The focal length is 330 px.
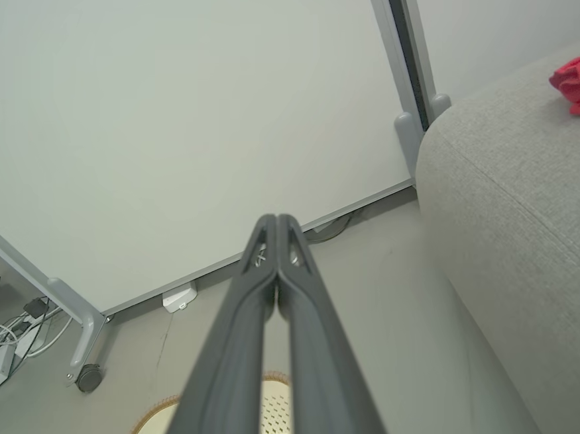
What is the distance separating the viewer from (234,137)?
666 mm

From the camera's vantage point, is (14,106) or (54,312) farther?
(54,312)

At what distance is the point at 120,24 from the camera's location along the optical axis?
53.3 cm

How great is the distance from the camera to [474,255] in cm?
32.6

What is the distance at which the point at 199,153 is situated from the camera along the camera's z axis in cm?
67.8

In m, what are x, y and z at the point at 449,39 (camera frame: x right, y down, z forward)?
(0.305, -0.341, 0.610)

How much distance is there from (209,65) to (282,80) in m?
0.140

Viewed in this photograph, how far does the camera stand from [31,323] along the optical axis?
3.860 ft

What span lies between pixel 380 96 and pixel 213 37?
34.1 centimetres

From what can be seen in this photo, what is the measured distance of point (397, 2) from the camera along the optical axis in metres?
0.567

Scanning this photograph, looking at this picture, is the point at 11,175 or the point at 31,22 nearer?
the point at 31,22

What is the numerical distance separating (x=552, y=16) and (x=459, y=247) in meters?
0.576

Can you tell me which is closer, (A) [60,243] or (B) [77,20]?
(B) [77,20]

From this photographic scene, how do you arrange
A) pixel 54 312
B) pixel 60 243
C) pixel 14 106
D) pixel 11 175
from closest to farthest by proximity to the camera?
pixel 14 106
pixel 11 175
pixel 60 243
pixel 54 312

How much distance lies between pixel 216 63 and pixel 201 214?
33.6 cm

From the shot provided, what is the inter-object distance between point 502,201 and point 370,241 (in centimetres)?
51.6

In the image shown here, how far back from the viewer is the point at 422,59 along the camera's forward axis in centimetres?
62.6

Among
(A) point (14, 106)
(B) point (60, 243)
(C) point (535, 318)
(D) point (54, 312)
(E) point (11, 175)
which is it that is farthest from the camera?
(D) point (54, 312)

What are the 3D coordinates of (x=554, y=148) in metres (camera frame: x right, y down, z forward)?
(0.217, -0.056, 0.264)

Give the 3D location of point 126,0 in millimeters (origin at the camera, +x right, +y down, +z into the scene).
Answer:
(-275, -365, 516)

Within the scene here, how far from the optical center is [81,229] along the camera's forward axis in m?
0.750

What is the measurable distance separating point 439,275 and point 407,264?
0.222 ft

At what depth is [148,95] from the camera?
23.72 inches
